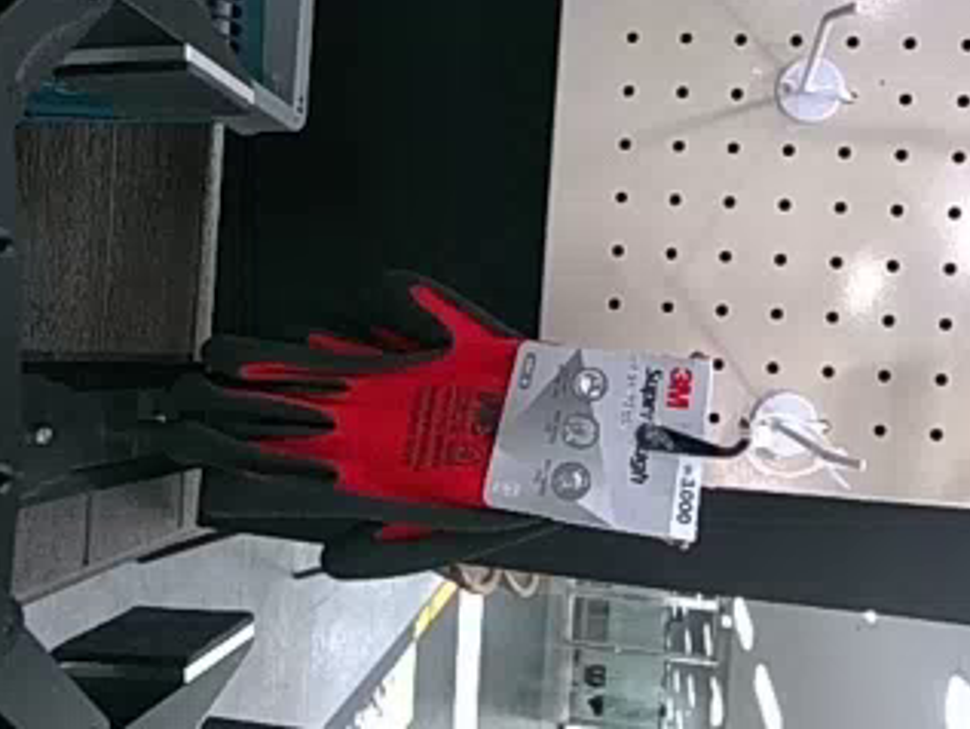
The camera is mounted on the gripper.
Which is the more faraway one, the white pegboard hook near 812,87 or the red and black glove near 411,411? the white pegboard hook
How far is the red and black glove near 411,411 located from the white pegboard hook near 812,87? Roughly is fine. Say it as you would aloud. twenty-six centimetres
